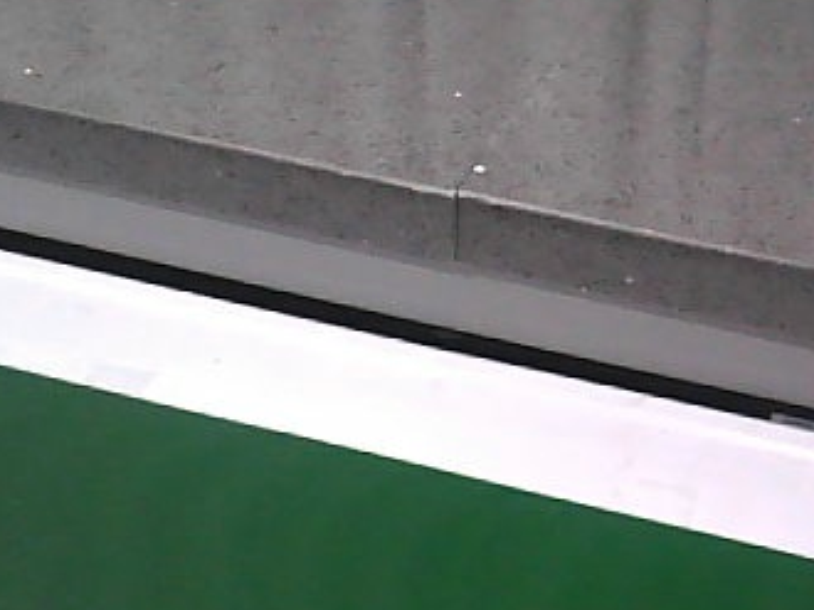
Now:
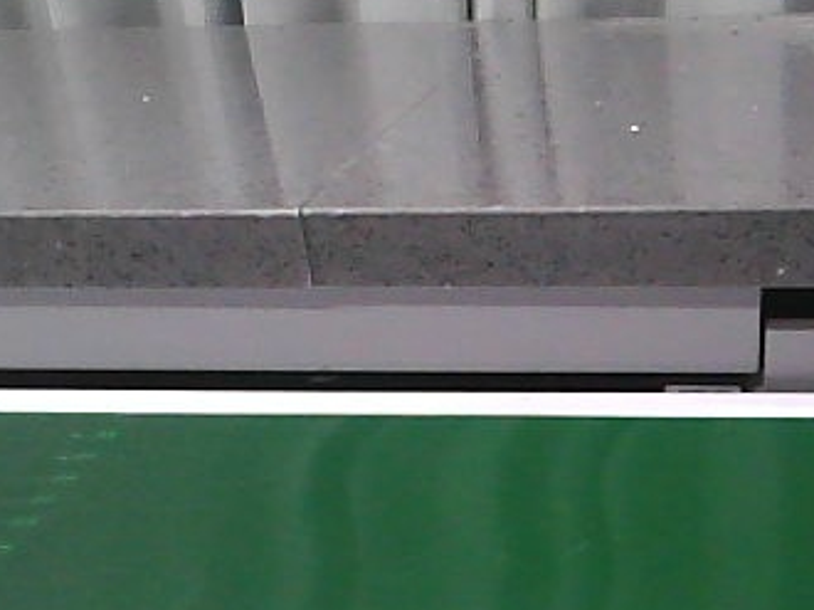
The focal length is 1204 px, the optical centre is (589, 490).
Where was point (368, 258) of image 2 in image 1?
[512, 249]
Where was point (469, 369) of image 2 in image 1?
[589, 359]
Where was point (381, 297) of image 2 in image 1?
[517, 281]
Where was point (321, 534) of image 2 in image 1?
out of view
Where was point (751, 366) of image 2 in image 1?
out of view
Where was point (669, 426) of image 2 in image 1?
[769, 557]
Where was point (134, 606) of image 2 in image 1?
out of view
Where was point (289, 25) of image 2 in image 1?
out of view
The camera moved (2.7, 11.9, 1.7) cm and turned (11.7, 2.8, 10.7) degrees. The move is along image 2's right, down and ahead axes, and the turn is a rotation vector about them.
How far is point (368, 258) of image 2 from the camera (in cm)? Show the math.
Same point in image 1: (512, 249)
Lens distortion: small
Corrected for the turn = (512, 249) rotated by (-11.7, -2.8, -10.7) degrees = (435, 520)
Disparity in y = 520 - 258 = 262 px
Pixels from centre = 520 - 490 = 30 px
Depth = (focal length * move down - pixels from centre * move ahead) / disparity = (1204 * 11.9 - 30 * 1.7) / 262 = (14327.6 - 51) / 262 = 14276.6 / 262 = 54.5 cm
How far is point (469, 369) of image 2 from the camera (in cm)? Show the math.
Same point in image 1: (589, 359)
Lens distortion: small
Corrected for the turn = (589, 359) rotated by (-11.7, -2.8, -10.7) degrees = (529, 612)
Disparity in y = 612 - 369 = 243 px
Pixels from centre = 612 - 490 = 122 px
Depth = (focal length * move down - pixels from centre * move ahead) / disparity = (1204 * 11.9 - 122 * 1.7) / 243 = (14327.6 - 207.4) / 243 = 14120.2 / 243 = 58.1 cm
